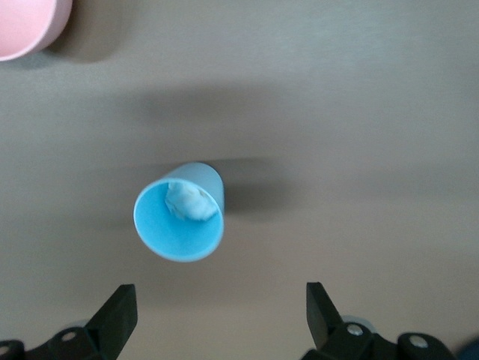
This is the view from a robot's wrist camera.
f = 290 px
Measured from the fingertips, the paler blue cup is 0.125 m away.
